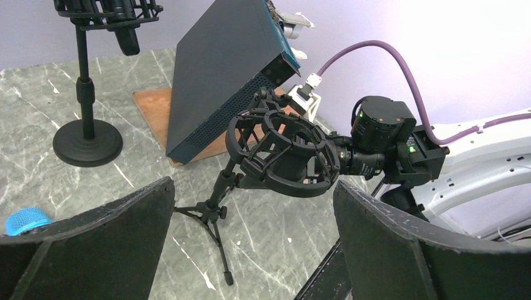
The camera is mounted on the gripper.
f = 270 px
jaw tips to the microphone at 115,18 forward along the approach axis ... 21.1 centimeters.
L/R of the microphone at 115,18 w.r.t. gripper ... Left.
